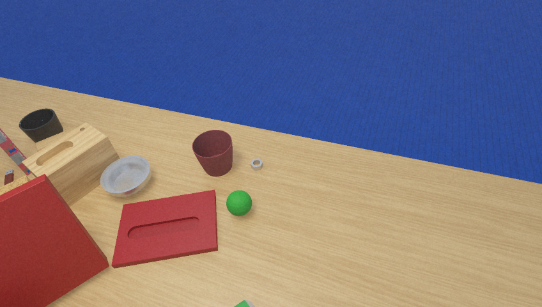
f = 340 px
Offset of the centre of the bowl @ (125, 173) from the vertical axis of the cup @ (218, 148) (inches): 6
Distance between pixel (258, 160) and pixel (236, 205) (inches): 5
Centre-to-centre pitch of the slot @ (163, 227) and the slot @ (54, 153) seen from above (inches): 8
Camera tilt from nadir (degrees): 44
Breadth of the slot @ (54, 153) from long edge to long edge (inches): 1
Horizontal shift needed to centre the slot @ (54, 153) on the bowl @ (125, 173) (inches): 4
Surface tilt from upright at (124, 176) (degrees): 90
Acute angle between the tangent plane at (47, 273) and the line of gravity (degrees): 22
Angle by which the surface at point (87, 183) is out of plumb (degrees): 0
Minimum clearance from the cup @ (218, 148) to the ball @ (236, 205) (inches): 2
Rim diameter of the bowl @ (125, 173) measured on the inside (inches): 3
